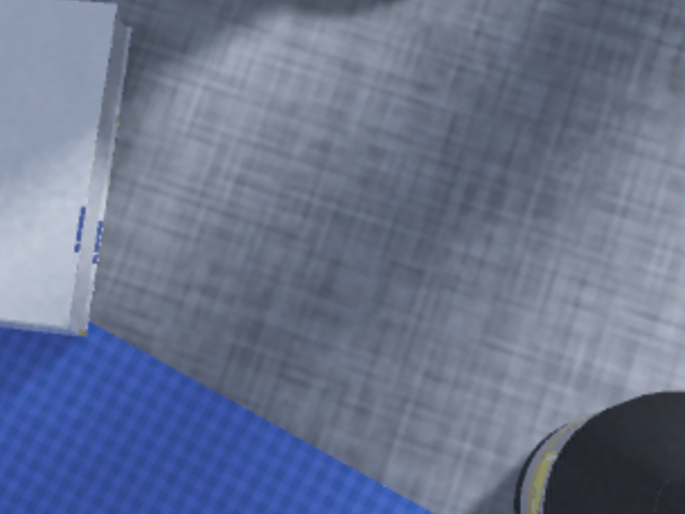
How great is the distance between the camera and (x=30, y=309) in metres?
0.62

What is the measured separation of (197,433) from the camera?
2.105ft

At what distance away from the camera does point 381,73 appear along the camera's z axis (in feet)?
2.18

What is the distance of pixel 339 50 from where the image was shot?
667 millimetres

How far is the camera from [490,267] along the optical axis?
0.65 metres
